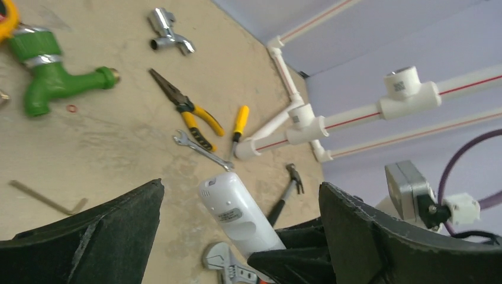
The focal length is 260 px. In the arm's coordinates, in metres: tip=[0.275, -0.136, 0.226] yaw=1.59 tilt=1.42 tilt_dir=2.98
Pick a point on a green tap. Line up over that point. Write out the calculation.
Green tap: pixel (34, 44)
Spot straight below the gripper: (90, 227)
Error right in the picture ≈ -0.109 m
Error up in the picture ≈ 0.149 m
Picture right, in the arm's axes = (cos(yaw), sin(yaw)) = (cos(1.59), sin(1.59)) = (-0.019, 1.000)
Picture up, in the arm's axes = (-sin(yaw), cos(yaw)) = (-1.000, -0.019)
Move = error right × picture right + error up × picture up = -0.109 × (-0.019, 1.000) + 0.149 × (-1.000, -0.019) = (-0.147, -0.112) m
Target = tip + move = (0.275, -0.136) + (-0.147, -0.112) = (0.128, -0.248) m
Length of the move = √((-0.147)² + (-0.112)²) = 0.185 m
Lined up already (within 0.02 m)? 0.185 ≥ 0.02, so no
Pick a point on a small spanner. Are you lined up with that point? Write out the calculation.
Small spanner: pixel (182, 140)
Spot straight below the gripper: (90, 227)
Error right in the picture ≈ 0.091 m
Error up in the picture ≈ 0.144 m
Picture right, in the arm's axes = (cos(yaw), sin(yaw)) = (cos(1.59), sin(1.59)) = (-0.019, 1.000)
Picture up, in the arm's axes = (-sin(yaw), cos(yaw)) = (-1.000, -0.019)
Move = error right × picture right + error up × picture up = 0.091 × (-0.019, 1.000) + 0.144 × (-1.000, -0.019) = (-0.146, 0.088) m
Target = tip + move = (0.275, -0.136) + (-0.146, 0.088) = (0.129, -0.048) m
Length of the move = √((-0.146)² + 0.088²) = 0.170 m
Lined up (within 0.02 m)? 0.170 ≥ 0.02, so no
